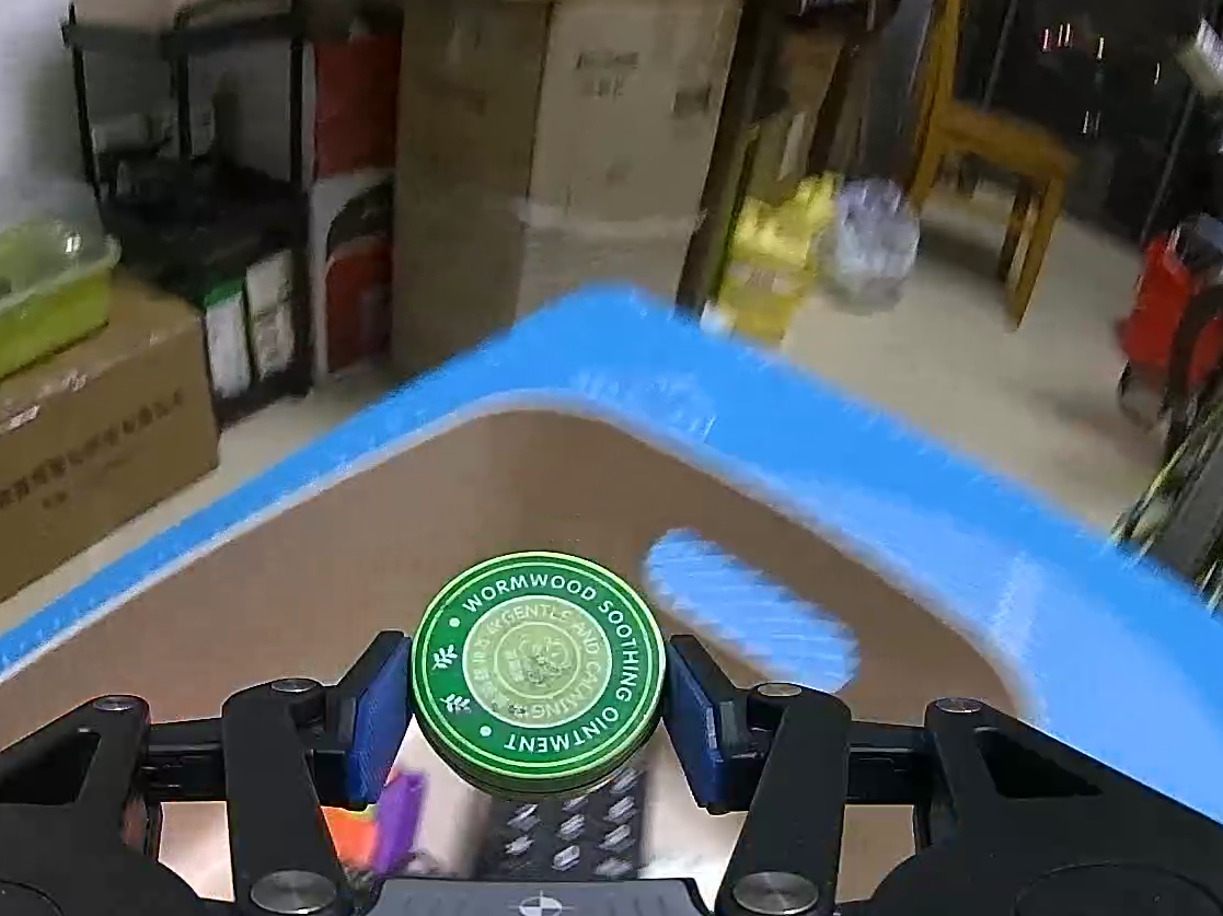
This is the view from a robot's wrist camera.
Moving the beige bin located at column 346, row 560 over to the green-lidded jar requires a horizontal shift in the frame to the right.
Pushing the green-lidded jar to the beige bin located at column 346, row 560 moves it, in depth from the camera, farther
